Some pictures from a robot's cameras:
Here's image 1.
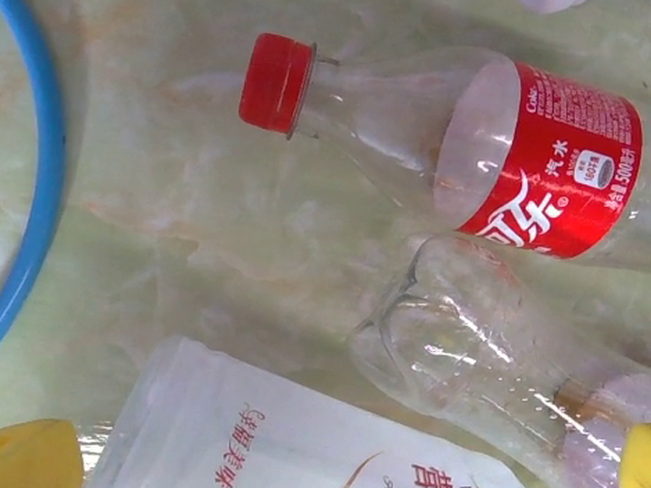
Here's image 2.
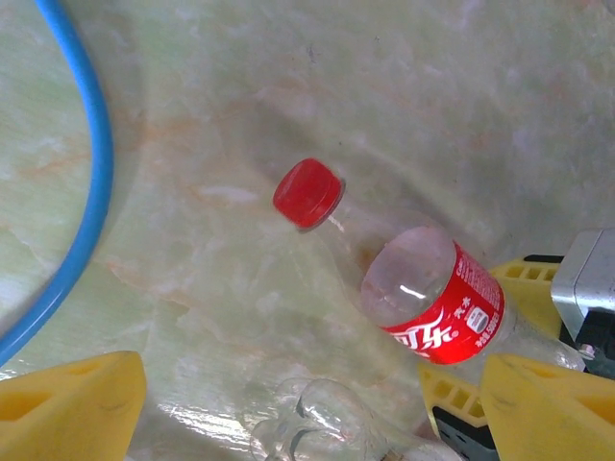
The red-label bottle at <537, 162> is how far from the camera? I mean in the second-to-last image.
165 millimetres
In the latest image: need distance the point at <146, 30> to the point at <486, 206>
235 millimetres
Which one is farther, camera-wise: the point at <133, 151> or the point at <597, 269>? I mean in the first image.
The point at <597, 269>
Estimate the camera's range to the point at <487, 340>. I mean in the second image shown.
190 millimetres
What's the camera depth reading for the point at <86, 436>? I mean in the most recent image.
72 millimetres
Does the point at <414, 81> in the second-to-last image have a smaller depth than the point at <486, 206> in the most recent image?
Yes
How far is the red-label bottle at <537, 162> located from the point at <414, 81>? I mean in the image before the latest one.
48 millimetres
